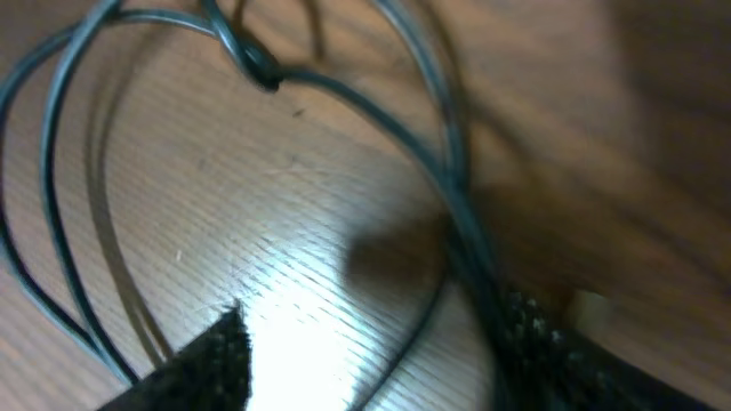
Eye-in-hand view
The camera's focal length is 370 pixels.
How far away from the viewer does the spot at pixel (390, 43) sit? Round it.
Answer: 13 centimeters.
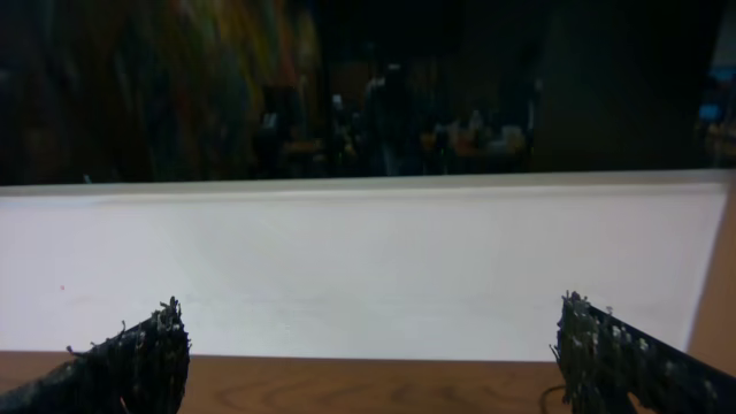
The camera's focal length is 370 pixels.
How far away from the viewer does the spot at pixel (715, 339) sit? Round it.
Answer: 66 centimeters.
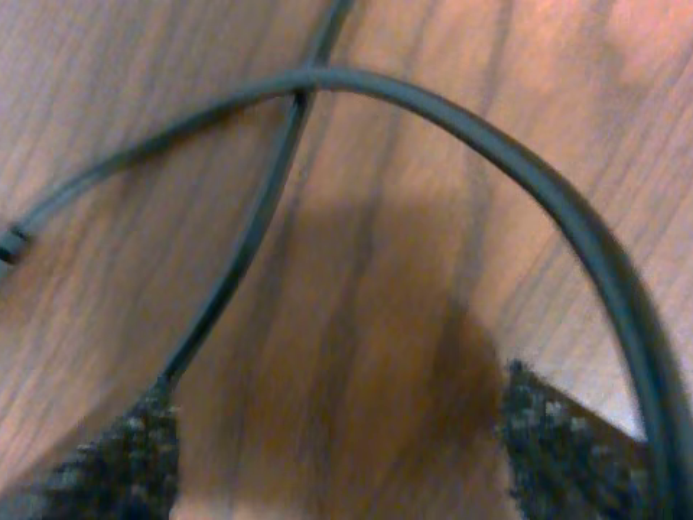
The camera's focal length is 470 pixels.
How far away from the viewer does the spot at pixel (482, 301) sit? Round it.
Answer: 11 centimeters.
